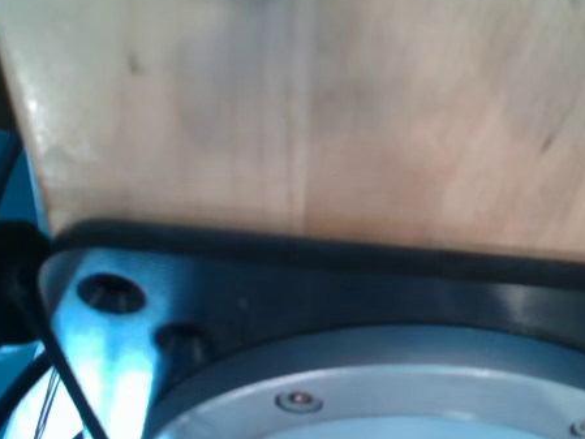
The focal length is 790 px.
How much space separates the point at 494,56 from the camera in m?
0.10

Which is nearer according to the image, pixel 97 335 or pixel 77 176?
pixel 77 176

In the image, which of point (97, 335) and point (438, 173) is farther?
point (97, 335)

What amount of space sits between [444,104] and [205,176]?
39 millimetres

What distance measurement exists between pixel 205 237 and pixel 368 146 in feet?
0.11

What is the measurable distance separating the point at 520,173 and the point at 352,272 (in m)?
0.03

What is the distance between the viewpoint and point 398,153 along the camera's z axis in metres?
0.12

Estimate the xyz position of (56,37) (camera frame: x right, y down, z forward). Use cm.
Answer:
(-3.1, -2.4, 10.9)

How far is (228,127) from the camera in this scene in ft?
0.39

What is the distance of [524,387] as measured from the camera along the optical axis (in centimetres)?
13.3

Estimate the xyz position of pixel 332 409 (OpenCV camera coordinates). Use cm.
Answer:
(0.7, 3.4, 14.1)

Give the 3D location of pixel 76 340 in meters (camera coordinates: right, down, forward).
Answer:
(-0.040, 0.023, 0.151)

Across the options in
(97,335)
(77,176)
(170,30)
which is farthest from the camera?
(97,335)

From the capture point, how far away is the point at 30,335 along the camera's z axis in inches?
5.83

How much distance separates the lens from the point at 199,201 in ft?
0.42

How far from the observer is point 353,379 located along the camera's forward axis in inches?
5.29

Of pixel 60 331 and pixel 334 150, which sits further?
pixel 60 331

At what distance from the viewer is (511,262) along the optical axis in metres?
0.13

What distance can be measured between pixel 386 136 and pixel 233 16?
2.8 cm

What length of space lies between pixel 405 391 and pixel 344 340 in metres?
0.01

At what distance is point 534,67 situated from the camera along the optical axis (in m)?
0.11

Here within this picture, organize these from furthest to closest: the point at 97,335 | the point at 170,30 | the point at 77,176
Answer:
the point at 97,335 > the point at 77,176 > the point at 170,30
